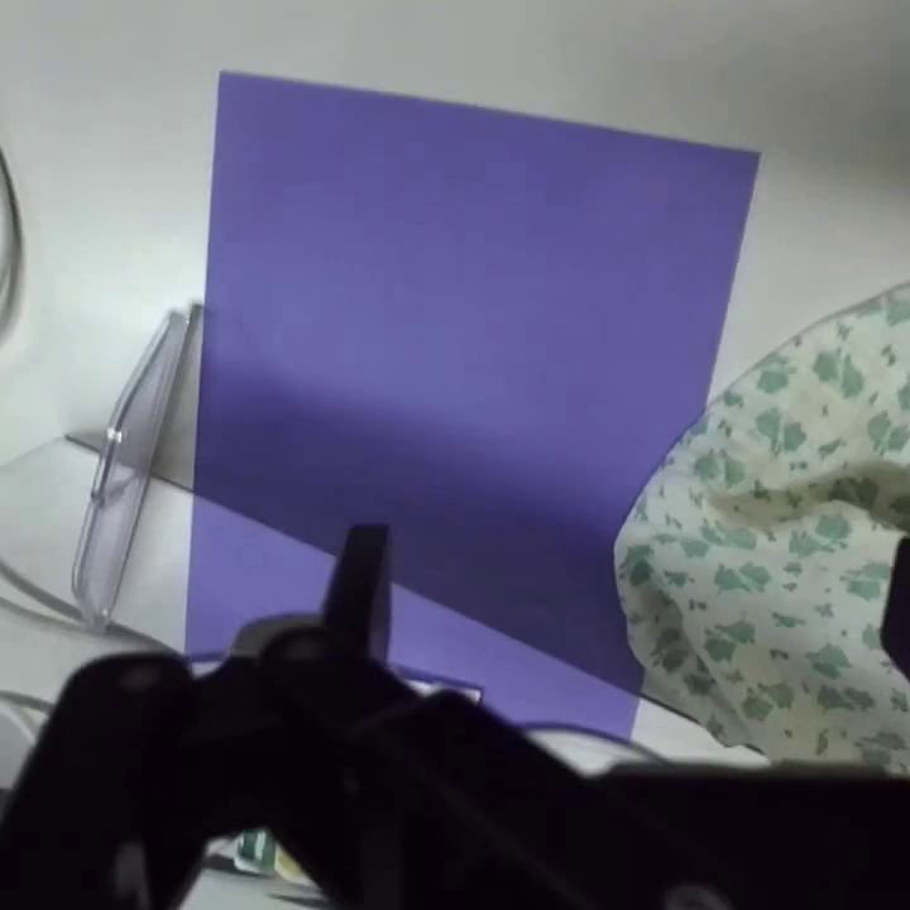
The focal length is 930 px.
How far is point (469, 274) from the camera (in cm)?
45.0
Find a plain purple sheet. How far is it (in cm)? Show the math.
Location: (473, 257)
Opposite edges: (203, 342), (689, 421)
Size in pixels = √((689 − 203)² + (421 − 342)²) = 492 px
True size ≈ 24.9 cm
Distance = focal length × true size / size in pixels = 930 × 24.9 / 492 = 47.1 cm
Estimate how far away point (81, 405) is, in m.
0.495
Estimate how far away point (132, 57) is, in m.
0.442
